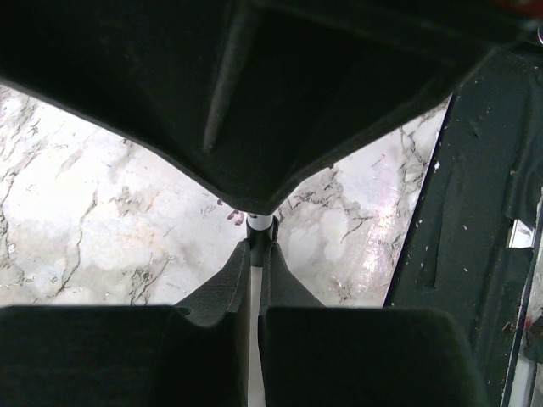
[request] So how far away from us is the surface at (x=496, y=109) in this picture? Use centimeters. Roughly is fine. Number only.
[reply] 19
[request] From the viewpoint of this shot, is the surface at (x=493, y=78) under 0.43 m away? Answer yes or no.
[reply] yes
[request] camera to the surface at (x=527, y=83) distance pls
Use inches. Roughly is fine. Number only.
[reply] 8
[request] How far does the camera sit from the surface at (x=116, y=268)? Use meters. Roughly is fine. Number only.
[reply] 0.16
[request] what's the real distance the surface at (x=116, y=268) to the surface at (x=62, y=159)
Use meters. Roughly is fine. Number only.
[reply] 0.07
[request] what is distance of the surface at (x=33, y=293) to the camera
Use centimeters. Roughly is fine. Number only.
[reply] 16
